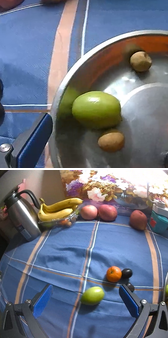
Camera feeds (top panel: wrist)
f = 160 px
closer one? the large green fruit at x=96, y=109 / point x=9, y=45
The large green fruit at x=96, y=109, by the look of it.

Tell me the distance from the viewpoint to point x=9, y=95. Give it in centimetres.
Close to 22.2 centimetres.

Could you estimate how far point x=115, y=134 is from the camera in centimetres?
I'd say 15.1 centimetres.

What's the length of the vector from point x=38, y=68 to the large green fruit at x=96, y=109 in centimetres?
Around 11.8 centimetres, point to point.

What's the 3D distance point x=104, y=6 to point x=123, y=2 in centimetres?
My estimate is 3.8 centimetres.

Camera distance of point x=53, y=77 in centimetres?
21.6 centimetres, roughly.

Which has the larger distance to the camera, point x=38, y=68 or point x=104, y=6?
Point x=104, y=6 is the farther one.

